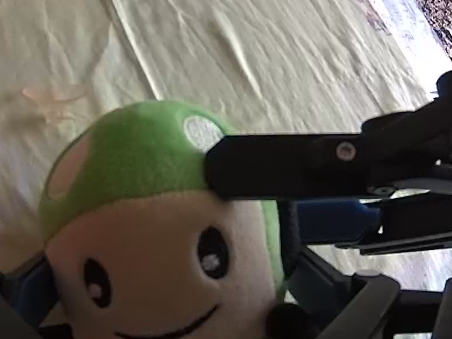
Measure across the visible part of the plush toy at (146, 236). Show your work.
Real size ~ 6.8 cm
Opposite edges: (44, 239), (279, 233)
Size in the image = sqrt((279 - 44)**2 + (239 - 233)**2) = 235 px
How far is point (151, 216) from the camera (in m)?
0.107
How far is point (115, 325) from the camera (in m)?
0.110
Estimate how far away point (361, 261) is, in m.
0.214
